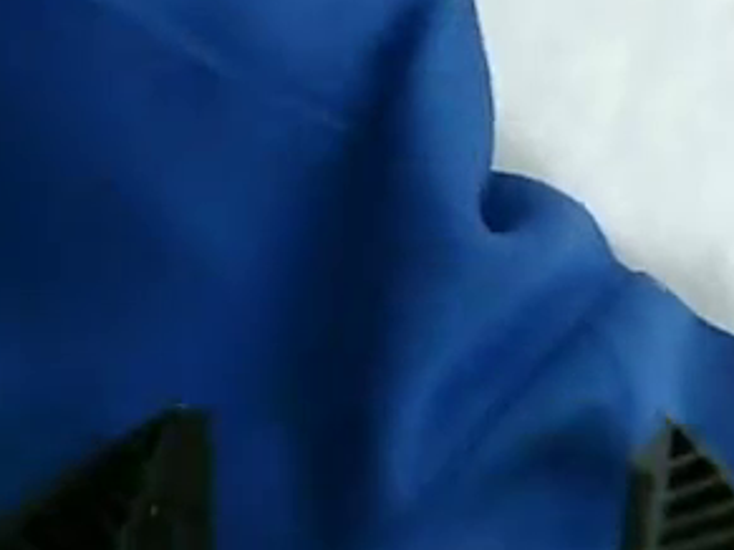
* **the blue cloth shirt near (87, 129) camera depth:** 5.8 inches
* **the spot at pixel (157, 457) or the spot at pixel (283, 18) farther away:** the spot at pixel (283, 18)
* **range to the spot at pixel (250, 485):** 6.2 inches
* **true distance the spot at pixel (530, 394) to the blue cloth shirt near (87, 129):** 2.6 inches
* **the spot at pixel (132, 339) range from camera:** 6.2 inches
